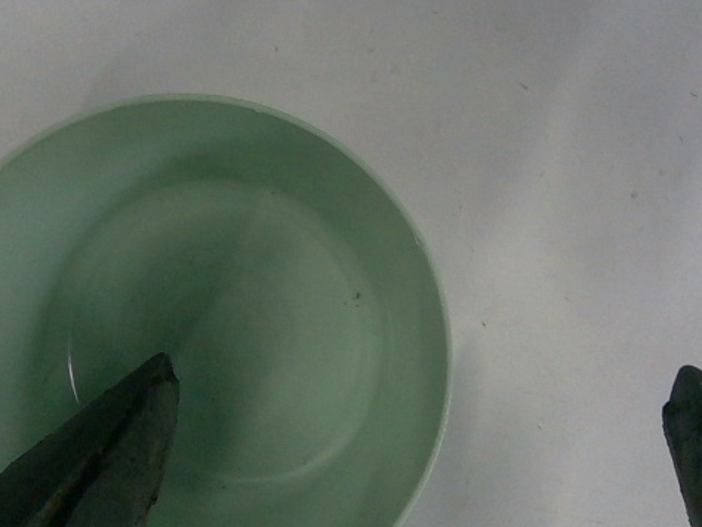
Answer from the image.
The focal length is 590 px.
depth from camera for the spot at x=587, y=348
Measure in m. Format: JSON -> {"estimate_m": 0.179}
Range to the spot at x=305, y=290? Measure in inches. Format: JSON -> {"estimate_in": 6.9}
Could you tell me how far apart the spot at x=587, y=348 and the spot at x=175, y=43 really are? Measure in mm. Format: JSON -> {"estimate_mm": 156}
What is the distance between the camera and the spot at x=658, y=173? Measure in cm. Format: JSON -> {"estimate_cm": 18.5}
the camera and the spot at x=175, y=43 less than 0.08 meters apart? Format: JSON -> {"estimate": false}
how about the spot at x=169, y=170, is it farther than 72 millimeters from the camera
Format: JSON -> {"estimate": true}
